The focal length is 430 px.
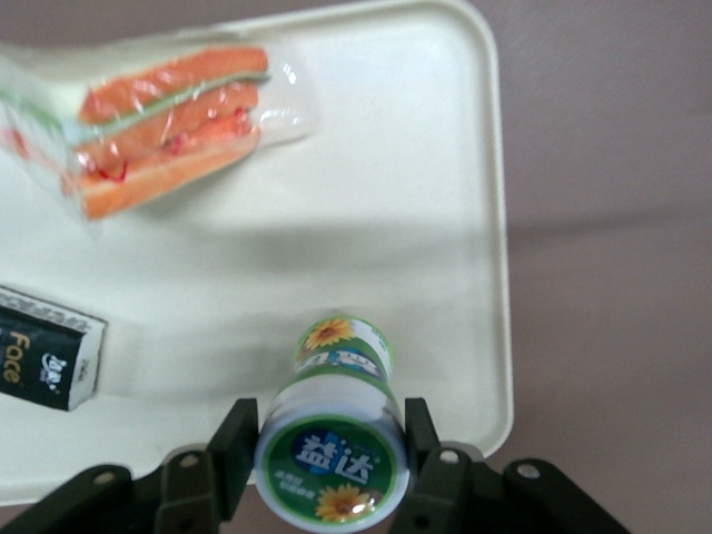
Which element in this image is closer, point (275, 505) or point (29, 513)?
point (29, 513)

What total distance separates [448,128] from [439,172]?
0.077 ft

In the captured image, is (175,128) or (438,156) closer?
(175,128)

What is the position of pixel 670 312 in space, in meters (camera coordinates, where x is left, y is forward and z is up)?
(-0.183, 0.251, -0.026)

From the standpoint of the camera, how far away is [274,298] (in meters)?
0.255

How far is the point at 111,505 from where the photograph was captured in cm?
9.5

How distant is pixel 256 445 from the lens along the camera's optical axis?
0.142m

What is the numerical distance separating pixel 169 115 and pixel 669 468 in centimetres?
35.4

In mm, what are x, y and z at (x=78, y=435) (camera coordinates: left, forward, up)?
(187, 281, -111)

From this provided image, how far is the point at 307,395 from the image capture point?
147 mm

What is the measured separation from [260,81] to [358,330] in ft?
0.450

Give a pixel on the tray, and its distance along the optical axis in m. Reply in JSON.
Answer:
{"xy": [388, 189], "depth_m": 0.237}

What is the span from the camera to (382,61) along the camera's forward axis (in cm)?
22.0

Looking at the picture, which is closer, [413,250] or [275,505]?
[275,505]

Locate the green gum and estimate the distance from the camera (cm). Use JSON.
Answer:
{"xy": [334, 441], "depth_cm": 14.3}

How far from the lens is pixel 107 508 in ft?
0.307

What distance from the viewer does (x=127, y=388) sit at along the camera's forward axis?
0.272 m

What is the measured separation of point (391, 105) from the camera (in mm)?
226
